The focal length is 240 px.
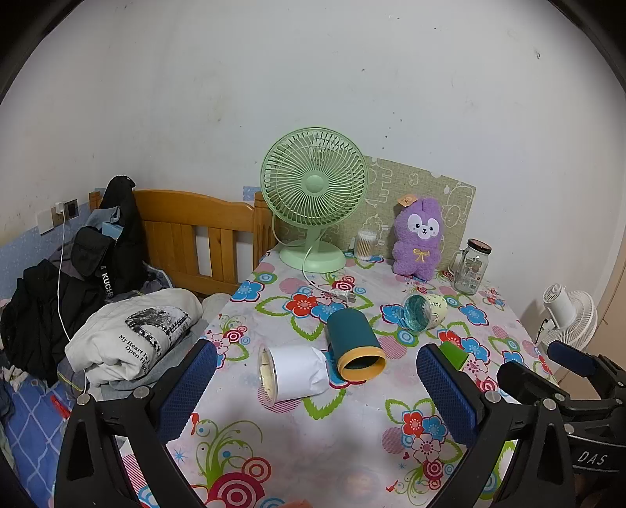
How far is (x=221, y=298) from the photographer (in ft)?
2.232

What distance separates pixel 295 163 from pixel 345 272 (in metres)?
0.291

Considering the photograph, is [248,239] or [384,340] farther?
[248,239]

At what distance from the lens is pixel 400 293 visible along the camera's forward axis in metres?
0.534

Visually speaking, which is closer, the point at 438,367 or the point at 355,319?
the point at 438,367

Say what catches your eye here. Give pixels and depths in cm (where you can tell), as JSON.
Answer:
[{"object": "cotton-swab jar", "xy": [366, 244], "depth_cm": 65.5}, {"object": "flowered table", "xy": [313, 449], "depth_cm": 21.2}, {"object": "green desk fan", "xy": [313, 195], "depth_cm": 44.9}, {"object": "purple plush toy", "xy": [419, 238], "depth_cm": 57.4}, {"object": "glass jar", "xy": [472, 266]}, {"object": "white cup", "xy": [294, 373], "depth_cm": 24.2}]

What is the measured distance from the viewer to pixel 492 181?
54.0 cm

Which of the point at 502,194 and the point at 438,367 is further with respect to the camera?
the point at 502,194

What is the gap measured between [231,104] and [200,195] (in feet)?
0.999

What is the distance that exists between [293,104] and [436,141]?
408 millimetres

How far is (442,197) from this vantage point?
0.601 meters

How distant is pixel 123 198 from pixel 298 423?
838 millimetres

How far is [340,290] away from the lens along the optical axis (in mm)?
484

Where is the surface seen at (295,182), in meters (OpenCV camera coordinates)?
(-0.038, -0.175, 0.440)

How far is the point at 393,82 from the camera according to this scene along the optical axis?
47.3 centimetres

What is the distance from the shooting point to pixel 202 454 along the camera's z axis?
0.595 feet

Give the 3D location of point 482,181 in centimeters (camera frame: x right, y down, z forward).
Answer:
(49.6, -27.4, 54.9)

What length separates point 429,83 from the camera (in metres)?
0.451
